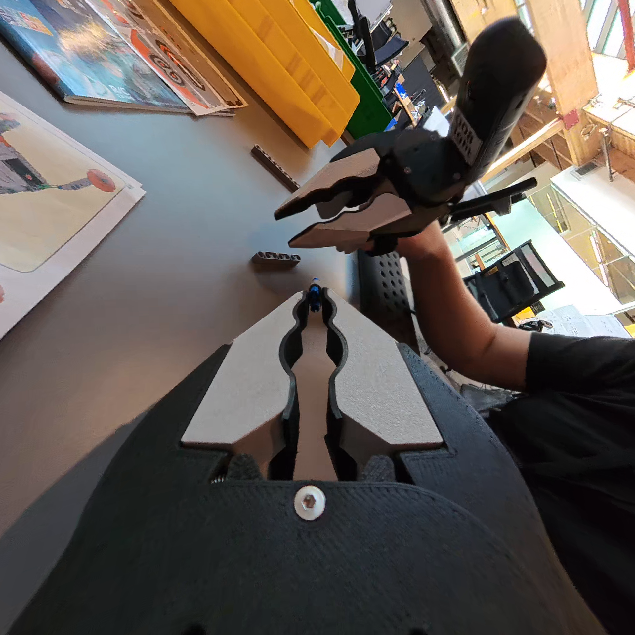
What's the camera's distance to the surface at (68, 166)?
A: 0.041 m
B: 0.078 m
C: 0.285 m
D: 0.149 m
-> D: 0.149 m
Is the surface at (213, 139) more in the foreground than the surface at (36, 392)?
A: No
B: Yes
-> A: No
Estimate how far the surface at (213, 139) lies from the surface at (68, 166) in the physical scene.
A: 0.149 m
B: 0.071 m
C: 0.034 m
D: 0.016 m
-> A: 0.149 m
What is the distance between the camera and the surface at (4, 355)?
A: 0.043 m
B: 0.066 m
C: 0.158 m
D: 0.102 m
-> D: 0.102 m
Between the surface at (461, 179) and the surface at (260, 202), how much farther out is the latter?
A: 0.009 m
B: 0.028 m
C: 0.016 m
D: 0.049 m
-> D: 0.049 m
